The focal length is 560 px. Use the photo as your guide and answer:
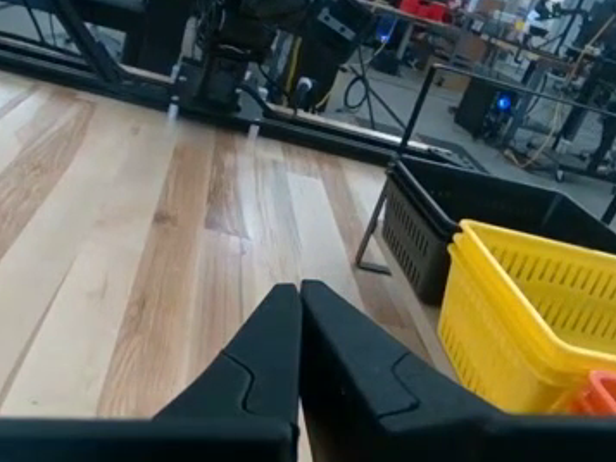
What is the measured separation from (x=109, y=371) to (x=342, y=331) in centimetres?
25.3

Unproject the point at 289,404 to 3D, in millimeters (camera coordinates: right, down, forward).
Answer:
(-2, 19, 61)

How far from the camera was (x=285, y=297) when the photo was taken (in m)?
0.095

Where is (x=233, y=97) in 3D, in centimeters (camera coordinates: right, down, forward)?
(-9.8, -17.5, 71.8)

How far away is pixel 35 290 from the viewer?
33.4 cm

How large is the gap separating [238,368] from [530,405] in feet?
0.717

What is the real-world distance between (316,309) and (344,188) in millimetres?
577

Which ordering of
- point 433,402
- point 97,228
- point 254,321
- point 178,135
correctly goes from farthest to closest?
point 178,135
point 97,228
point 254,321
point 433,402

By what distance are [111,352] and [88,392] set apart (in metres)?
0.033

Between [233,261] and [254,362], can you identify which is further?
[233,261]

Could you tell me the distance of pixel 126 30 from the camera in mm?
1039

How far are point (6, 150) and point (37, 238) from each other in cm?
15.3

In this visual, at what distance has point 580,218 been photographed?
1.487ft

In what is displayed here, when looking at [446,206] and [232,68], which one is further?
[232,68]

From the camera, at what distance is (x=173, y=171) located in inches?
21.90

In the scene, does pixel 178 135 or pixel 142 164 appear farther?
pixel 178 135

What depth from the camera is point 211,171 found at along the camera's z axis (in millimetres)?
587

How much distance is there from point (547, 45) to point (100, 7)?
4.425 metres

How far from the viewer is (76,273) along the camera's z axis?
1.187 feet

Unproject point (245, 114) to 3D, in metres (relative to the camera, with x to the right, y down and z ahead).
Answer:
(-0.085, -0.156, 0.737)

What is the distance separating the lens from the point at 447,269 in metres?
0.358

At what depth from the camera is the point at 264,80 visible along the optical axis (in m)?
0.757

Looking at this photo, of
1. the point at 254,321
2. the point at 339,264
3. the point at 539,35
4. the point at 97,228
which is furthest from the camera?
the point at 539,35
